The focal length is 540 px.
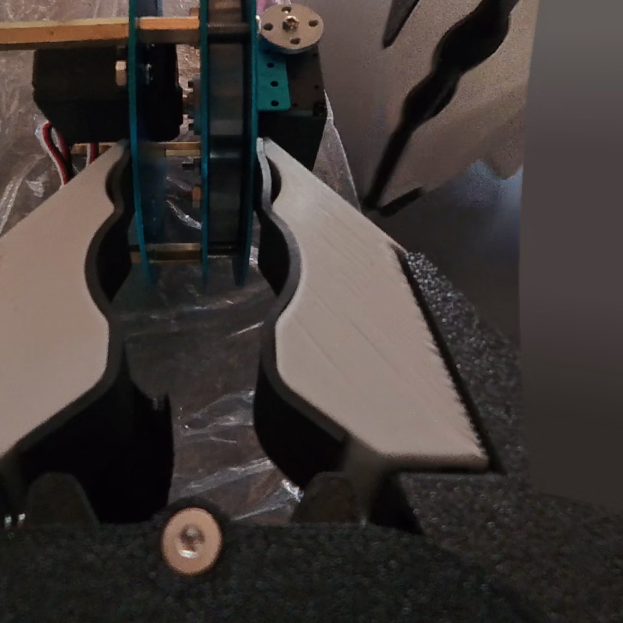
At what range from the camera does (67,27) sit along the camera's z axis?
4.30 inches

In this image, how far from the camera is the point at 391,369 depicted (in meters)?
0.081

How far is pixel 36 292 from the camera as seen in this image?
0.079 m

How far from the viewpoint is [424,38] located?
0.192 metres

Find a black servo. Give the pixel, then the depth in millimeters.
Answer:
[293, 102], 149 millimeters

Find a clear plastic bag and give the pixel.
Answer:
(17,109)

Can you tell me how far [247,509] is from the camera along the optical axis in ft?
0.620

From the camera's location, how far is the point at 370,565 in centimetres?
5.8

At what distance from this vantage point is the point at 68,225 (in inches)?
3.62

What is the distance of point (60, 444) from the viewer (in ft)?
0.217

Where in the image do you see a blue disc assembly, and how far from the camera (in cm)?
(224, 109), 11.9 cm
